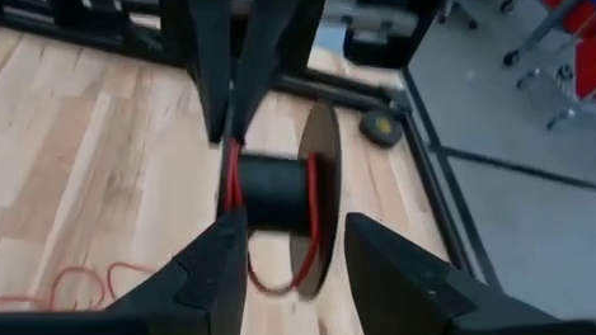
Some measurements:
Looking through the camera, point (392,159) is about 739 mm away.
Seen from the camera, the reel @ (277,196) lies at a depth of 129 mm.
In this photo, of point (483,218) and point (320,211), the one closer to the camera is point (320,211).
